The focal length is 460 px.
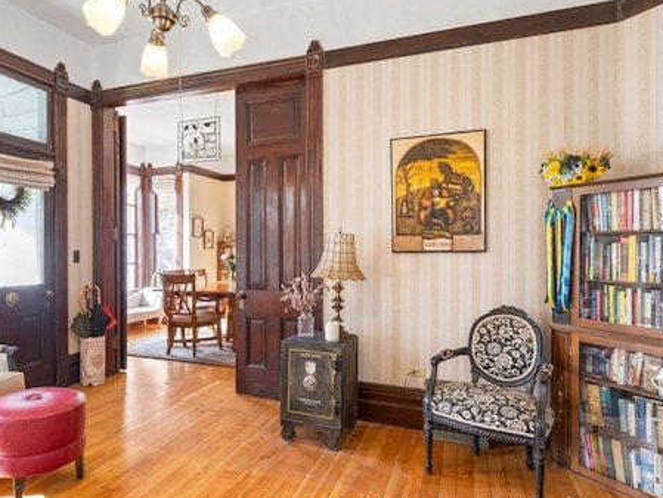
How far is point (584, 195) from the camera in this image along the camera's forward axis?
297cm

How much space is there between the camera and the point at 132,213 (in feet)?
26.9

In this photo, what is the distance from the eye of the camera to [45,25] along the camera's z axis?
4.18 meters

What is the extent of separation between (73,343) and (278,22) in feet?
11.9

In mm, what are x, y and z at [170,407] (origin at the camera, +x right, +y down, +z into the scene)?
(-1403, 1376, 3845)

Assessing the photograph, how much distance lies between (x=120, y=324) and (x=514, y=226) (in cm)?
417

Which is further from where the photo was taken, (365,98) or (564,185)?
(365,98)

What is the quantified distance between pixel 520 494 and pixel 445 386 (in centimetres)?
70

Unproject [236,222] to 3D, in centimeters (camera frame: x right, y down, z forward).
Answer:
(-90, -25, 430)

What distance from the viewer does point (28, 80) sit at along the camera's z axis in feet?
13.2

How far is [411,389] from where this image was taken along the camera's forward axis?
143 inches

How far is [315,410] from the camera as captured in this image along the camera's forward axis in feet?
10.6

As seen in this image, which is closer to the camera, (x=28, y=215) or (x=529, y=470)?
(x=529, y=470)

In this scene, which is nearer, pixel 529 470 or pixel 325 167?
pixel 529 470

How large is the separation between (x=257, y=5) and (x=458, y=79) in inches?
72.4

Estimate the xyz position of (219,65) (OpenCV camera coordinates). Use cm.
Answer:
(-104, -166, 420)

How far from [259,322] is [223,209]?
5.92 meters

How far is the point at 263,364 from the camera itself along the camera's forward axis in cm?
420

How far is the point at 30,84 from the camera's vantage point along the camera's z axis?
13.3 ft

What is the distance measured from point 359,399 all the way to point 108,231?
3.19 m

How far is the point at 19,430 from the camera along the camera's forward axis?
7.42ft
